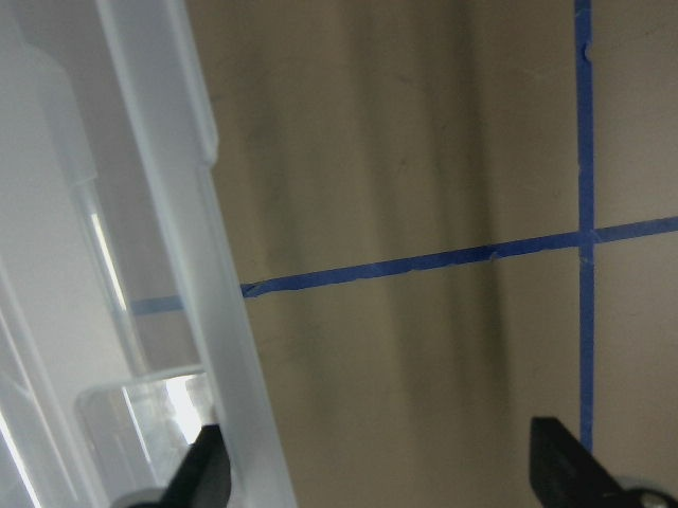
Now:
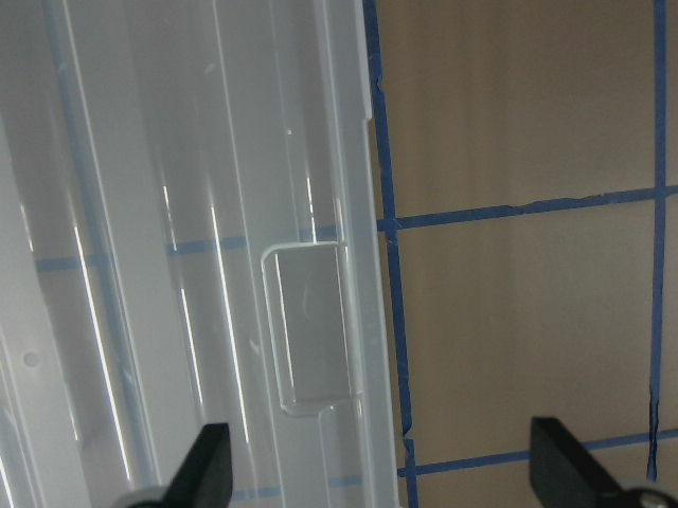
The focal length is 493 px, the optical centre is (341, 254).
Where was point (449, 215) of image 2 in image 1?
[663, 222]
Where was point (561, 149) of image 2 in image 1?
out of view
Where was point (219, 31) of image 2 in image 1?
out of view
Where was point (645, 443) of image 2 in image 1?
out of view
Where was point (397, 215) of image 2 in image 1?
[597, 225]
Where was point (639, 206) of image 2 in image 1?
out of view
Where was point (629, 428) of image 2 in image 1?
out of view
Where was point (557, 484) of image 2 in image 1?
on the gripper
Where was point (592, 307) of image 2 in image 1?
out of view
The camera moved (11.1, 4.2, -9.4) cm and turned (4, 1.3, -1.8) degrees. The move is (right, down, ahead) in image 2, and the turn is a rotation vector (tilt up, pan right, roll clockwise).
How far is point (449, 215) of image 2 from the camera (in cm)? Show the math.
In image 1: (663, 222)
Lens distortion: small
With the camera's turn undone = (663, 222) rotated by (-4, -1.3, 1.8) degrees = (647, 266)
Shift in x = 647 − 449 = 198 px
Pixels from centre = 647 − 341 = 306 px
Depth = (focal length × move right − pixels from centre × move ahead) ÷ shift = (493 × 11.1 − 306 × (-9.4)) ÷ 198 = (5472.3 − (-2876.4)) ÷ 198 = 8348.7 ÷ 198 = 42.2 cm
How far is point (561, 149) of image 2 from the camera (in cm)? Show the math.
In image 1: out of view, so can't triangulate
Estimated depth ≈ 41.7 cm
